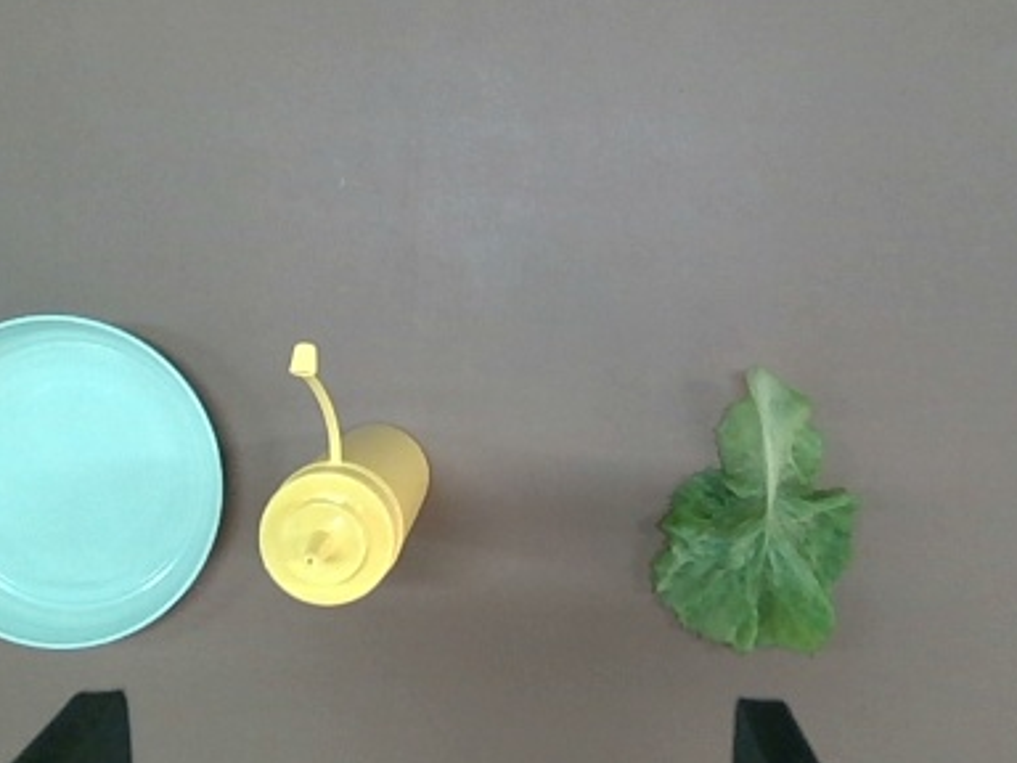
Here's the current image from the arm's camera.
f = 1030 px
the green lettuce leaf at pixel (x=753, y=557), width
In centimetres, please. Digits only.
10.8
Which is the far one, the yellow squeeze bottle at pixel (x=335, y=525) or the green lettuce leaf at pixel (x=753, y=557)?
green lettuce leaf
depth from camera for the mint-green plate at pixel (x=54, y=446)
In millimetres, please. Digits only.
616
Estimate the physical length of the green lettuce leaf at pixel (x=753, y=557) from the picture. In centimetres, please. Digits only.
15.8
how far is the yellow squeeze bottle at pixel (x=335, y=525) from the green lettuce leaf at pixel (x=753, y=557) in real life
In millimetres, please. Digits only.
278
